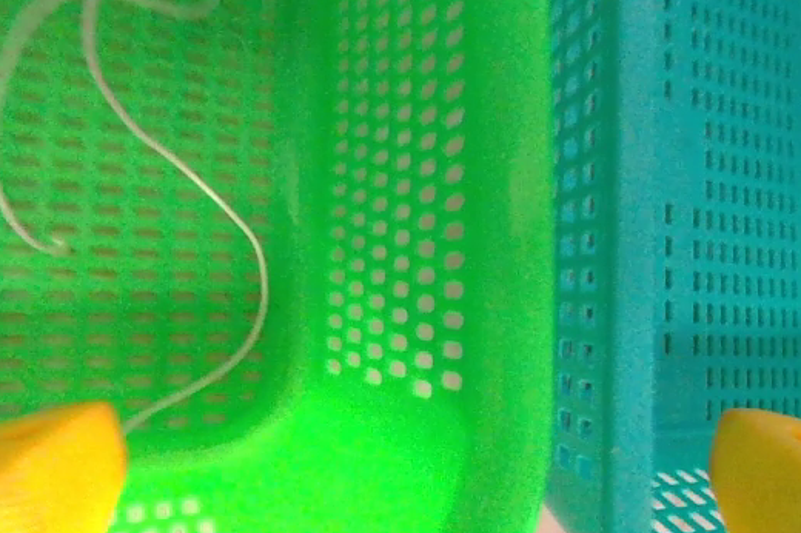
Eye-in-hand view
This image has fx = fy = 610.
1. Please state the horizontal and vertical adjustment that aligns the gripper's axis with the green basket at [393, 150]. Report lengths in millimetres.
7 left, 11 up
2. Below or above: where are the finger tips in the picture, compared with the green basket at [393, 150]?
below
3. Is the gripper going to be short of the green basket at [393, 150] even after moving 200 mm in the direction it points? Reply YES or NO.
NO
